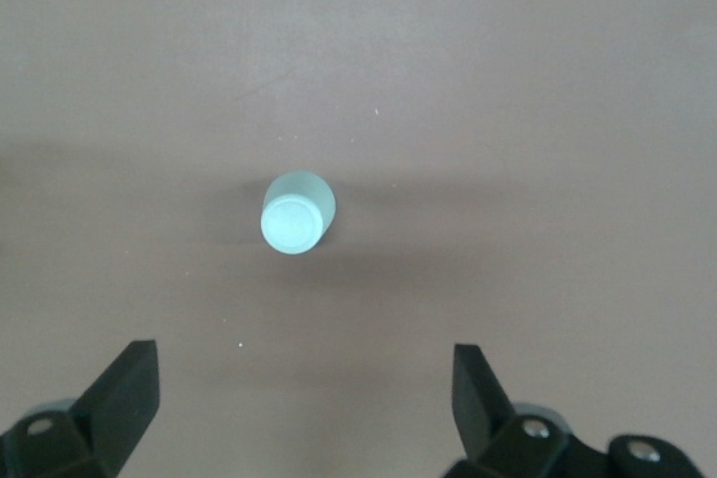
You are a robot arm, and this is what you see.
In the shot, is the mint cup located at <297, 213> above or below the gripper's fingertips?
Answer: above
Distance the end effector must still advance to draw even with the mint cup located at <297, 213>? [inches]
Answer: around 11.3 in
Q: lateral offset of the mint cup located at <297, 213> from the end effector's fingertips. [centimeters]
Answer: 2.8 cm left
